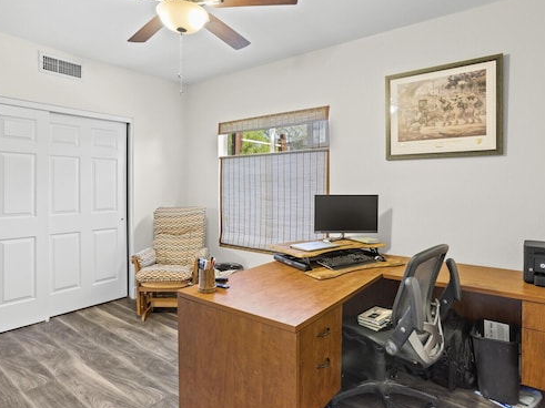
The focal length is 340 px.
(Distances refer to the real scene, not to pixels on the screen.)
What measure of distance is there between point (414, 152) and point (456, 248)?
0.83 m

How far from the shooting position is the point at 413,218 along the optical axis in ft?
9.46

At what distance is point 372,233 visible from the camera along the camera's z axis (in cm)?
295

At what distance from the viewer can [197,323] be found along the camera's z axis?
1.82 m

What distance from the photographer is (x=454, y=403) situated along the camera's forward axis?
2184 mm

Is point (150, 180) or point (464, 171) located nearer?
point (464, 171)

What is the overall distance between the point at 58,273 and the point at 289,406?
2.96 metres

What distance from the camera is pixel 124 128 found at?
394 centimetres

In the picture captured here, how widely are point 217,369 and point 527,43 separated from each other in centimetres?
290

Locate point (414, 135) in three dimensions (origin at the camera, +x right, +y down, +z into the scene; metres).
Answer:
(1.16, -0.56, 2.82)

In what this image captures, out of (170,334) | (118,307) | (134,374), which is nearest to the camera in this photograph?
(134,374)

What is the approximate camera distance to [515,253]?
8.15ft

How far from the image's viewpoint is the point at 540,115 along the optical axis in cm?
237

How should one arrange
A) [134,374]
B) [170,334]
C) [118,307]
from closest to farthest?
1. [134,374]
2. [170,334]
3. [118,307]

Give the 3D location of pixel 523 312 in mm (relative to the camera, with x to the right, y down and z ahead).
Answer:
(1420, 612, 1985)

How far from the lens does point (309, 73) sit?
133 inches

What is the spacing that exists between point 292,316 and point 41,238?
2891mm

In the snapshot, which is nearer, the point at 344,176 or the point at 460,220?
the point at 460,220

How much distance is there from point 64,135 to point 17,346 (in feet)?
6.41

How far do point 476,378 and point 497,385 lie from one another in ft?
0.56

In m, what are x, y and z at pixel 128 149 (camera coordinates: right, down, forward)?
(-1.68, -0.64, 3.97)

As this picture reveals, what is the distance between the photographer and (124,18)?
266cm

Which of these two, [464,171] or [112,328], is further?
[112,328]
